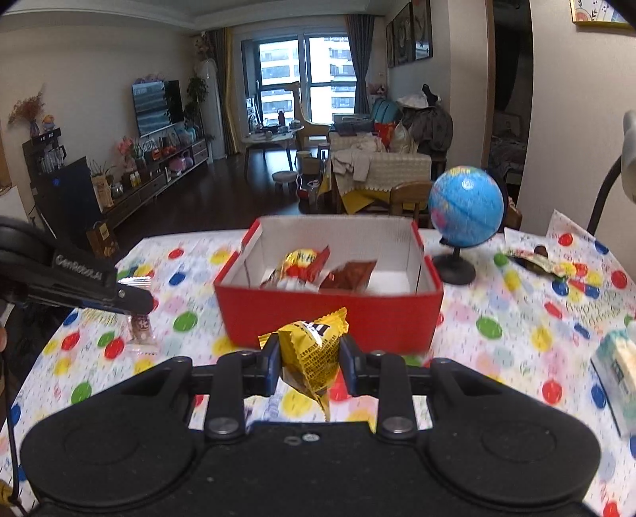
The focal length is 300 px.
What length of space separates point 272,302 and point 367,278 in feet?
0.516

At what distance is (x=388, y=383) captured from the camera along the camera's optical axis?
3.10 inches

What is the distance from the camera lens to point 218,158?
14.572 ft

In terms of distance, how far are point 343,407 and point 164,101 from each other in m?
4.284

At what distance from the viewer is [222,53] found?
3644 millimetres

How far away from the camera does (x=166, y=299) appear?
1.675 ft

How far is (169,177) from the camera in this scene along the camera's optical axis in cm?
319.3

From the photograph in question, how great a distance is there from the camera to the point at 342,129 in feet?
8.816

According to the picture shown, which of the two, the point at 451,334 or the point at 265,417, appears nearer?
the point at 265,417

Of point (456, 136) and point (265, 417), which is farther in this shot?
point (456, 136)

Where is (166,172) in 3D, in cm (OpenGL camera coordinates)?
(-174.5, 119.6, -312.3)

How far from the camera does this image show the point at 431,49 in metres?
1.739

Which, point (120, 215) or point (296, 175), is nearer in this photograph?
point (120, 215)

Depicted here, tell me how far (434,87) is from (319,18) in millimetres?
3050

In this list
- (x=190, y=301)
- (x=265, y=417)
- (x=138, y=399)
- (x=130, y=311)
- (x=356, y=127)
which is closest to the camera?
(x=138, y=399)

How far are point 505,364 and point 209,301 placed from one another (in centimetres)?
49.3

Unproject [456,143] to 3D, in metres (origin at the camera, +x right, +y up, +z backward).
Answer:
(1.040, 0.921, -1.809)

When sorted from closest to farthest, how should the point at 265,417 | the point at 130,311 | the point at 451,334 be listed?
the point at 130,311 < the point at 265,417 < the point at 451,334

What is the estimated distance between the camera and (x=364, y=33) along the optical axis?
340.2cm

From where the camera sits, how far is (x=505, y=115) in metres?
3.657

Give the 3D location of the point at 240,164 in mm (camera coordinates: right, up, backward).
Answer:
(-1033, 1558, -4027)

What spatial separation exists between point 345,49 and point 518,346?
16.391ft

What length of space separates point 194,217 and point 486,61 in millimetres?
2799
